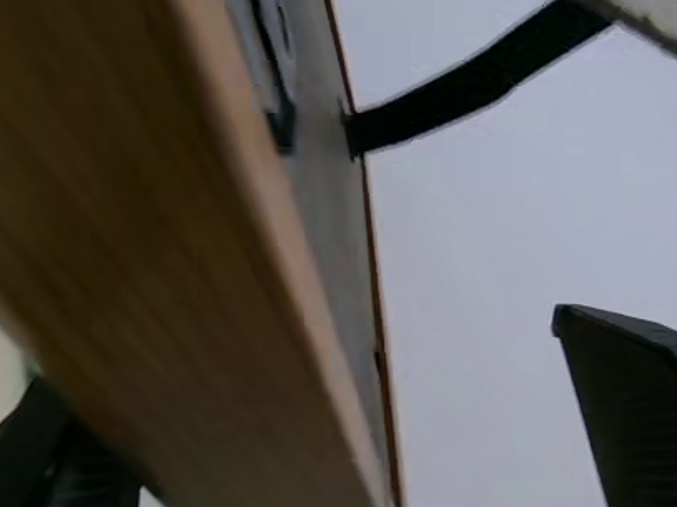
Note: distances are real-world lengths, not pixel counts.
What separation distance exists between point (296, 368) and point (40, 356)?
0.078ft

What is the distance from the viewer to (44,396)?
0.067 metres

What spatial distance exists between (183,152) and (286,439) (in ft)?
0.103

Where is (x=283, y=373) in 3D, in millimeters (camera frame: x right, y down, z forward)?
(-5, 11, 58)

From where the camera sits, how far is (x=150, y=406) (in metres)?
0.060

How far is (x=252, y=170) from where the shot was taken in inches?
1.99

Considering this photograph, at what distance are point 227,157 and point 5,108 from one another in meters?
0.016

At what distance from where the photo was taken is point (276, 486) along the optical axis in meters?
0.070

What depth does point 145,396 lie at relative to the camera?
60 mm

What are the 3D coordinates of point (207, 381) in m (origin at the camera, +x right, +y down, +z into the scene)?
(-0.012, 0.012, 0.059)

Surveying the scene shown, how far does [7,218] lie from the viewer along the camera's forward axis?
5.0 centimetres

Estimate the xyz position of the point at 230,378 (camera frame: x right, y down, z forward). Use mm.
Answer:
(-10, 11, 59)

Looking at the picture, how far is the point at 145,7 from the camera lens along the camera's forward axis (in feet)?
0.126

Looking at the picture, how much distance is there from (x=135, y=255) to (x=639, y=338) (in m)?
0.062

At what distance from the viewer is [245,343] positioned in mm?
57

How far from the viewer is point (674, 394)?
2.91 inches

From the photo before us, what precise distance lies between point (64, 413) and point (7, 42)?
38mm
